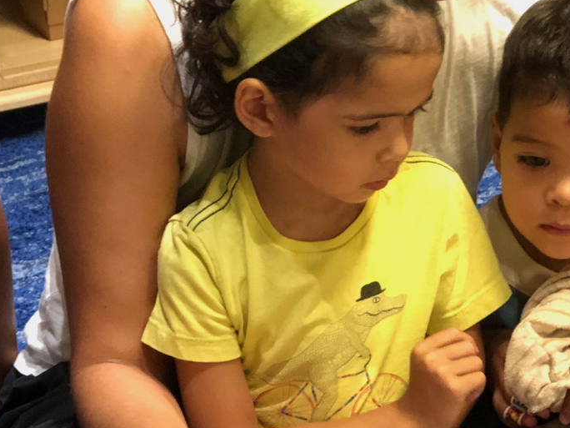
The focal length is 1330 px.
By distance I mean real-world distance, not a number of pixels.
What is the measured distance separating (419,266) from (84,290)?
279 mm

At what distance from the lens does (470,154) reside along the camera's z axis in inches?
51.1

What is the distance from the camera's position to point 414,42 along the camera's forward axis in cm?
103

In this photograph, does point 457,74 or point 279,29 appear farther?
point 457,74

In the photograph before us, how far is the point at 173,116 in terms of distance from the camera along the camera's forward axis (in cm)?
110

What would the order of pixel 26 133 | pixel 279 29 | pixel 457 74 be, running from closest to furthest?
1. pixel 279 29
2. pixel 457 74
3. pixel 26 133

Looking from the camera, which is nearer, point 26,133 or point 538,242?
point 538,242

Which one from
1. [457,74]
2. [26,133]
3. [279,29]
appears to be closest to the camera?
[279,29]

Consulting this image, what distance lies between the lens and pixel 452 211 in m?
1.14

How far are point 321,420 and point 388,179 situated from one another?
0.21 metres

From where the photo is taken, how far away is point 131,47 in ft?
3.55

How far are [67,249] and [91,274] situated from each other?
37 millimetres

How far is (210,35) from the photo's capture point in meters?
1.07

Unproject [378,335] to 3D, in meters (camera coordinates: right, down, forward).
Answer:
(0.08, 0.10, 1.11)

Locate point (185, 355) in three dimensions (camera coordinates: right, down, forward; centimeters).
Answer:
(-8, 11, 107)

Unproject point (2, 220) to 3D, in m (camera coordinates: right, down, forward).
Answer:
(-0.31, 0.01, 1.46)

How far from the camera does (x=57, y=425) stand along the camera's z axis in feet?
3.76

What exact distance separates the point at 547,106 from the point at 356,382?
29cm

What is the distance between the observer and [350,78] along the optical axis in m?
1.02

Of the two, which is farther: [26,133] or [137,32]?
[26,133]

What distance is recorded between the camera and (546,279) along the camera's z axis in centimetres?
124

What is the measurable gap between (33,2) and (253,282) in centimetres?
150

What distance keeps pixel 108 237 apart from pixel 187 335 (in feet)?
0.34
